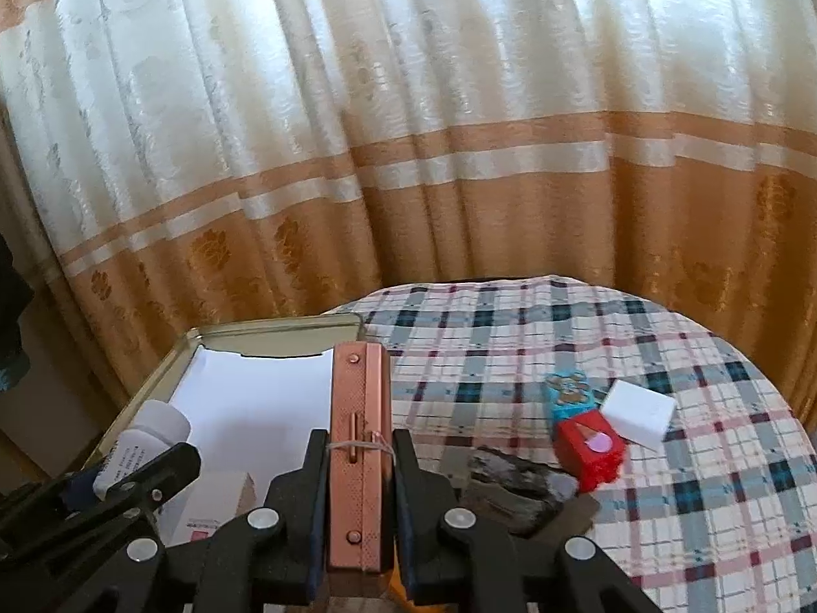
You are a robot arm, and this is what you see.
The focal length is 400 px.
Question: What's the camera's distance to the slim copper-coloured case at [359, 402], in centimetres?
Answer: I'd estimate 11.3 cm.

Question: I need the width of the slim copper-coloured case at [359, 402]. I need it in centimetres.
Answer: I'd estimate 1.6 cm.

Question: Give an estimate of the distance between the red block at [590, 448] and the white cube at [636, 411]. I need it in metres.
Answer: I'd say 0.058 m.

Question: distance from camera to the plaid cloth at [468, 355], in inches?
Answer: Looks like 14.0 in.

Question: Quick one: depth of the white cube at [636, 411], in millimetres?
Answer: Depth: 219 mm.

